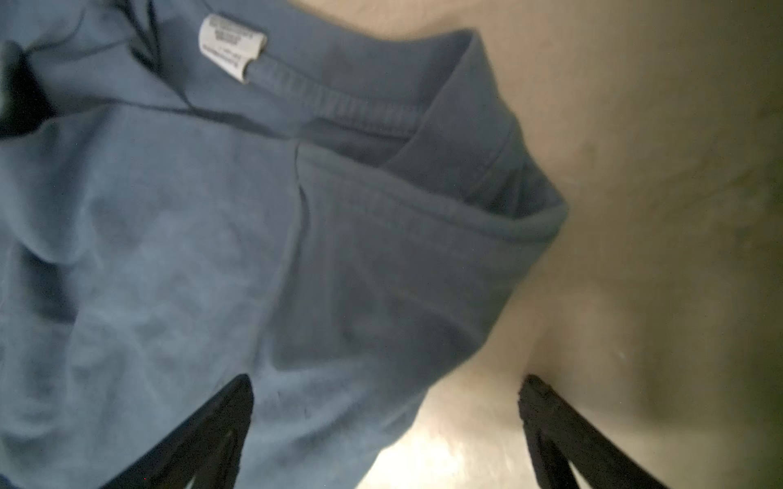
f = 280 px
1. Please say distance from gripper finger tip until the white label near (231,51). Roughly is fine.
Approx. 5 inches
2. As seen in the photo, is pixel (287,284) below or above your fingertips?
Above
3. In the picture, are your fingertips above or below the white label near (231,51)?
Below
